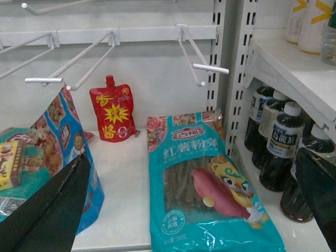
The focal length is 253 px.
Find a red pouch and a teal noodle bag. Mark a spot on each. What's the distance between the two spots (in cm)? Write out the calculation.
Red pouch: pixel (112, 115), depth: about 61.9 cm
Teal noodle bag: pixel (203, 190), depth: about 44.5 cm
Difference across the image: about 23.6 cm
Depth difference = 61.9 - 44.5 = 17.4 cm
Straight-line distance = sqrt(difference across the image^2 + depth difference^2) = sqrt(23.6^2 + 17.4^2) = 29.3 cm
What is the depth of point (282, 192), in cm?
56.5
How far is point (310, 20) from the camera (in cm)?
46.2
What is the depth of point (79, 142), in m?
0.434
